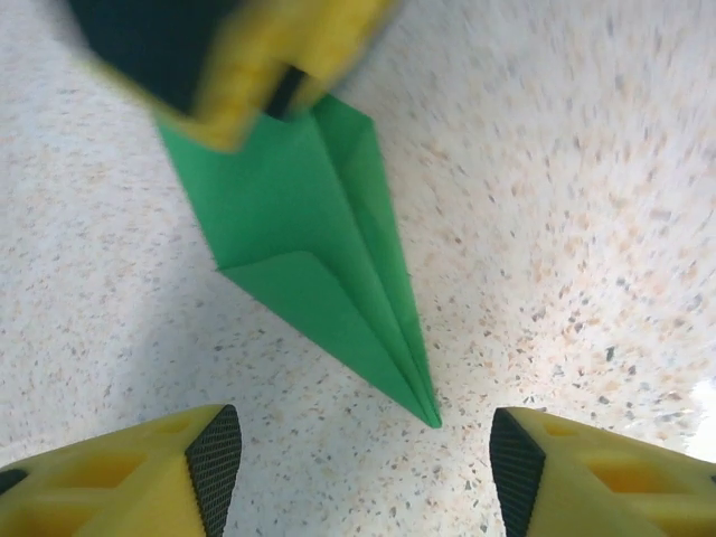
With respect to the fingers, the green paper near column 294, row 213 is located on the left.
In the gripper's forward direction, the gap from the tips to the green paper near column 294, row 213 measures 12.3 cm.
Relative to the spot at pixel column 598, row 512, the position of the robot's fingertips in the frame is higher.
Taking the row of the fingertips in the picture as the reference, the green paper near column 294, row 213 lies above it.
